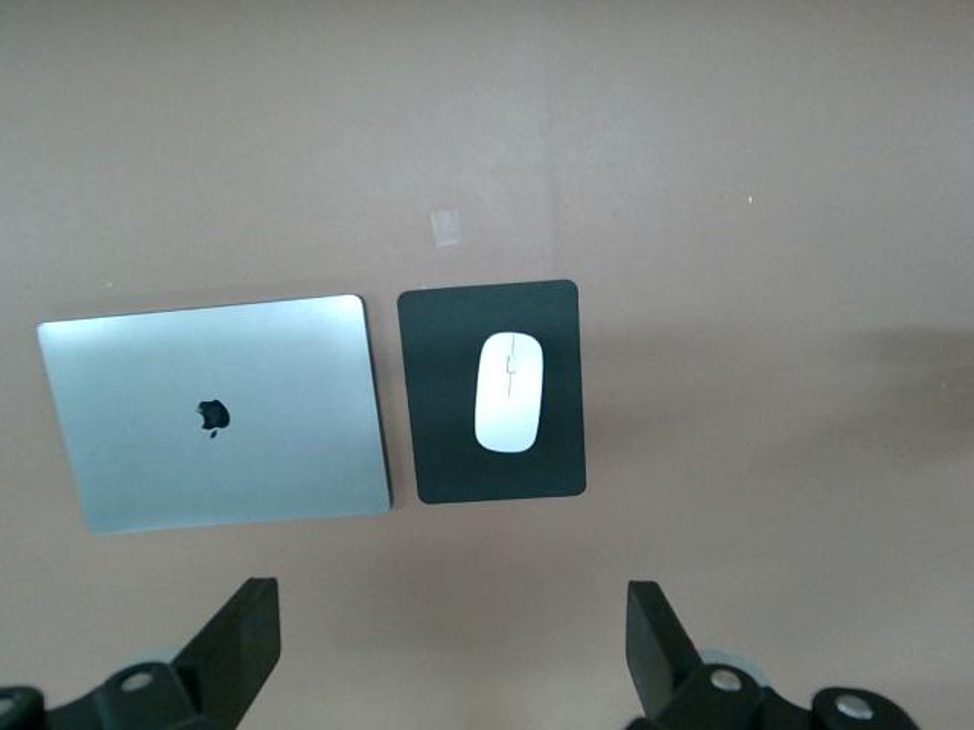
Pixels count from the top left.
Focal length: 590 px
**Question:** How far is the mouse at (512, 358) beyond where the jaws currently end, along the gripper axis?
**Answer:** The mouse at (512, 358) is 37.8 centimeters ahead.

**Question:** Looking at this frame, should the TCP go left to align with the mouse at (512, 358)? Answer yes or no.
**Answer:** no

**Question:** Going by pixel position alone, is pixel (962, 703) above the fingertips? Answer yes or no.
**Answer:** No.

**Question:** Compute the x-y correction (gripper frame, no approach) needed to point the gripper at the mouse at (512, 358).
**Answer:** Go 2.8 centimeters to the right and 4.2 centimeters up.

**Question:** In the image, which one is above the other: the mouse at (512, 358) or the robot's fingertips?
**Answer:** The mouse at (512, 358) appears above the robot's fingertips in the image.

